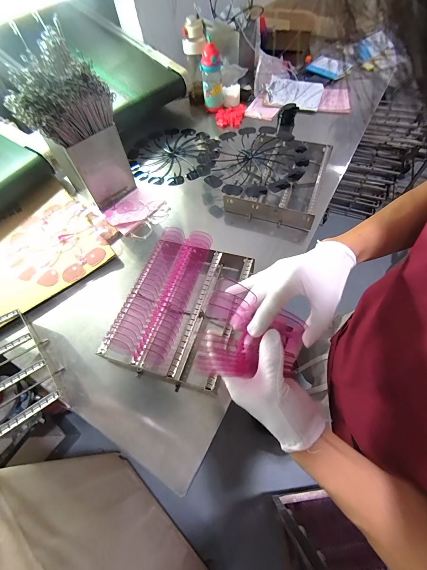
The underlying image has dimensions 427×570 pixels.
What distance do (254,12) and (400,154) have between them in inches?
43.22

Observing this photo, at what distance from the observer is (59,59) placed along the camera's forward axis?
0.588m

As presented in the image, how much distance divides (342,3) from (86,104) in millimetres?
1403

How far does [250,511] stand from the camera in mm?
1027

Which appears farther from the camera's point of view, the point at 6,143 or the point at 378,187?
the point at 378,187

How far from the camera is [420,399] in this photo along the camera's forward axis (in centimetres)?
26.5

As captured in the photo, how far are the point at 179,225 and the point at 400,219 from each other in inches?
22.26

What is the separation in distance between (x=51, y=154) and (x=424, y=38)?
1.720 metres

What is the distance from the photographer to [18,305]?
61.4cm

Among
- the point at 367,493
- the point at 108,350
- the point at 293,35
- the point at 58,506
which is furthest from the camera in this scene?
the point at 293,35

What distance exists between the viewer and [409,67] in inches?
48.75

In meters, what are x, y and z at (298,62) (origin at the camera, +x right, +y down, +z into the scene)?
(0.434, -1.130, 1.277)

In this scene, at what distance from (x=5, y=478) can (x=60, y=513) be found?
149 millimetres

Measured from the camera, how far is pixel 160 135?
3.315ft

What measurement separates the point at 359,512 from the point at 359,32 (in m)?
1.873

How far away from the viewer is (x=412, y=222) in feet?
1.157

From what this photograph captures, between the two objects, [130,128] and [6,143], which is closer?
[6,143]

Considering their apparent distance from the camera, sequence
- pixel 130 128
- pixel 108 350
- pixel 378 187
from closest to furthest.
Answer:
pixel 108 350 → pixel 130 128 → pixel 378 187

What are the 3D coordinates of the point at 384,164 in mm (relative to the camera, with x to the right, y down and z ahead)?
(1032, -730, 1520)

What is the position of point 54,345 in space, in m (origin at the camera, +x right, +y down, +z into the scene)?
(-0.358, 0.137, 0.567)

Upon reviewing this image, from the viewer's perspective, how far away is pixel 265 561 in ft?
2.994

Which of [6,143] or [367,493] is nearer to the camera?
[367,493]

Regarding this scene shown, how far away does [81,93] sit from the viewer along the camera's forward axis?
21.08 inches
